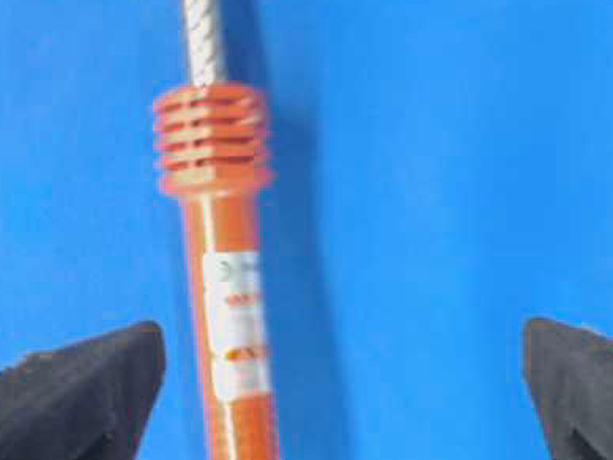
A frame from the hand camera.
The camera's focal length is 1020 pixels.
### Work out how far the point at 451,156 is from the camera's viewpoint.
25.4 centimeters

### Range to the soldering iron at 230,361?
23.3 centimeters

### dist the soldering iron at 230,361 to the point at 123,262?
4.8 centimeters

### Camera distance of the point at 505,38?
25.2 centimeters

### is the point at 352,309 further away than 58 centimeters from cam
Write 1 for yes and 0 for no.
0

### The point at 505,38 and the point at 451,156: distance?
3.1 centimeters

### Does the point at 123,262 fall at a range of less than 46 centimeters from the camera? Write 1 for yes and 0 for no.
1

